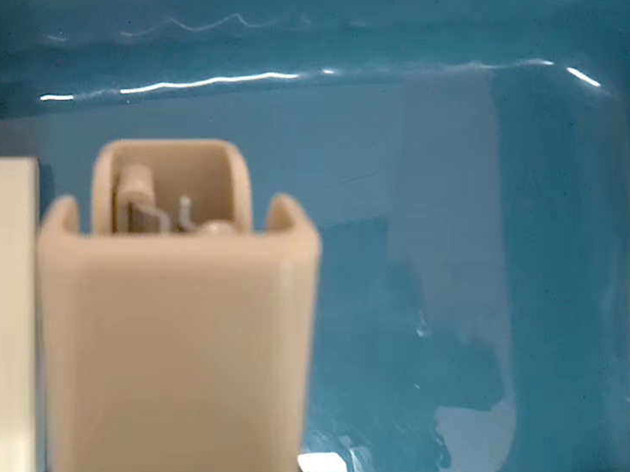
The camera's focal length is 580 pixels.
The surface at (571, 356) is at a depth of 281mm.
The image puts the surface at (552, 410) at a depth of 281mm.
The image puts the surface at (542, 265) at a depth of 270mm.
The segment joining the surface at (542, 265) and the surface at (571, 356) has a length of 38mm.
